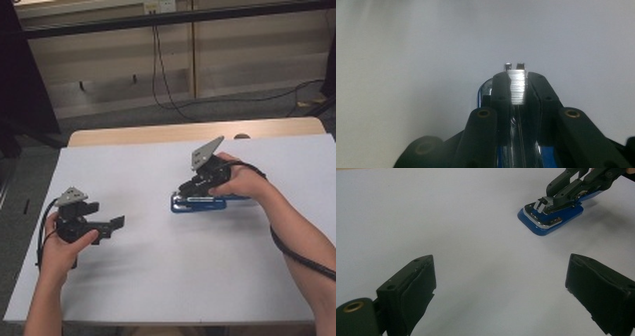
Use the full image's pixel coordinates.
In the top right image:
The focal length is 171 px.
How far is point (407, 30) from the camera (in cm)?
19.0
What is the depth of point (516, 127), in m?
0.091
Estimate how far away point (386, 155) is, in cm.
12.5
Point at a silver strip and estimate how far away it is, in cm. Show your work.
Position in the image: (516, 87)
Endpoints: (516, 69), (516, 104)
Span in the image = 104 - 69 = 35 px
True span ≈ 2.1 cm
Distance from the camera = focal length × true span / span in the image = 171 × 2.1 / 35 = 10.3 cm
